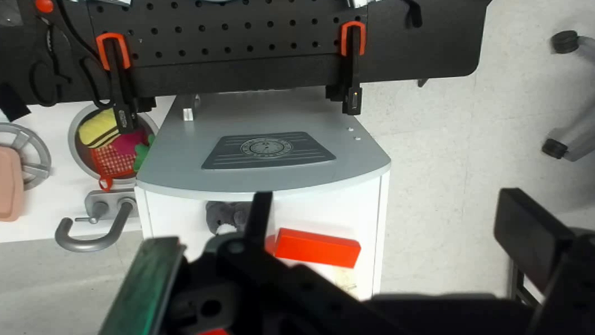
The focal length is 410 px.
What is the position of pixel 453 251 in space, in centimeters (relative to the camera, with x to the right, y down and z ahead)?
(58.9, 31.7, 152.4)

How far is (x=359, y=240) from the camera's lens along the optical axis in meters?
0.455

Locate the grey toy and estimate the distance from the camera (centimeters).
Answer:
(219, 216), 38.9 centimeters

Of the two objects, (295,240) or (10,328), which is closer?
(295,240)

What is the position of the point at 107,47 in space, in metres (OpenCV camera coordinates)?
(-0.199, -0.126, 0.437)

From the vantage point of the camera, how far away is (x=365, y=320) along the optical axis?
0.257 ft

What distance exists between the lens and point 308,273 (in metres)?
0.096

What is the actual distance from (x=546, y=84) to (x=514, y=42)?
19.4 cm

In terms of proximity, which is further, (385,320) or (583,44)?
(583,44)

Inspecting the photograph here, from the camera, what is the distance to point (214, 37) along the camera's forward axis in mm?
457

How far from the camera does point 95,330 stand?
1.451 meters

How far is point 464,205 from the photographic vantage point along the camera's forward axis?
1438 mm

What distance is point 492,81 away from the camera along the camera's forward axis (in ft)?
4.101

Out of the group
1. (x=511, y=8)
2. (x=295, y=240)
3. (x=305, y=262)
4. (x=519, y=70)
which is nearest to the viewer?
(x=295, y=240)

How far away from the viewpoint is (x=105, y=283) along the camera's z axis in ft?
4.500

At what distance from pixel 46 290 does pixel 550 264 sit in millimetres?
1558

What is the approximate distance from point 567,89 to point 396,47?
1106mm

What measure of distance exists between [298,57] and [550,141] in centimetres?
121.3
